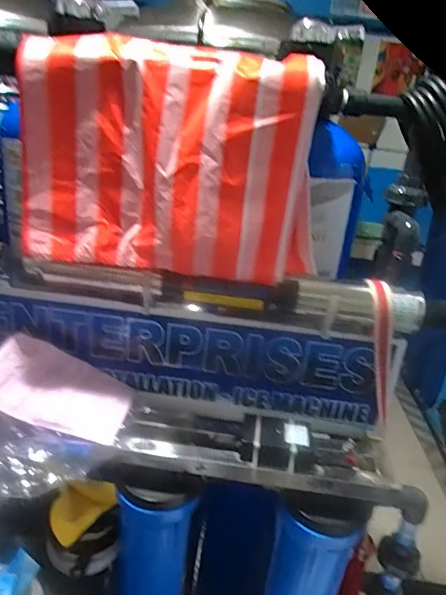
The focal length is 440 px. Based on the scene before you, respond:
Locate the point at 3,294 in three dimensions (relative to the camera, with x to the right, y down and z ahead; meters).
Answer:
(-0.337, -0.004, 0.673)

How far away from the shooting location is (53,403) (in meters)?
0.62

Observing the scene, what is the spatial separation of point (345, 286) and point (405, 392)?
216.9cm

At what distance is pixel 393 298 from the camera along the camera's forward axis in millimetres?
593

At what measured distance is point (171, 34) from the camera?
1178mm

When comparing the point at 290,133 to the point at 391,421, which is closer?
the point at 290,133

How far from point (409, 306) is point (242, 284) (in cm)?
22.7

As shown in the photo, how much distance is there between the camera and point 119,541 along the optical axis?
690mm

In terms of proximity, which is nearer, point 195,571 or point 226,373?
point 226,373

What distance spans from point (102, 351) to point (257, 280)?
277 mm

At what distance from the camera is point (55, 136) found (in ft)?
1.83

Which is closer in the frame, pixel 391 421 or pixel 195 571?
pixel 195 571

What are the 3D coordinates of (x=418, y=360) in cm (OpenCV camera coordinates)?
(105.6, 33.9, 236.3)

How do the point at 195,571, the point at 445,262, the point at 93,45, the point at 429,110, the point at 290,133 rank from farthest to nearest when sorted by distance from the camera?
the point at 445,262 > the point at 195,571 > the point at 429,110 > the point at 93,45 > the point at 290,133

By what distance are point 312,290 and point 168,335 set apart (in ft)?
0.73

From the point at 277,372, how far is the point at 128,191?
33.6 cm

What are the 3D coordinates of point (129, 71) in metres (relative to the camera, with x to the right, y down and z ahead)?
(-0.113, -0.272, 0.527)

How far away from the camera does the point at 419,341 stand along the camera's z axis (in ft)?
7.61

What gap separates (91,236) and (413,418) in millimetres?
2328

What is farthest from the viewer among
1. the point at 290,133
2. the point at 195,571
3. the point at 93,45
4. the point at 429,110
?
the point at 195,571

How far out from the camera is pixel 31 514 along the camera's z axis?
74.3 cm

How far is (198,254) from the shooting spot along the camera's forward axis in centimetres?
54.8

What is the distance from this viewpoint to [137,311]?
0.64 m
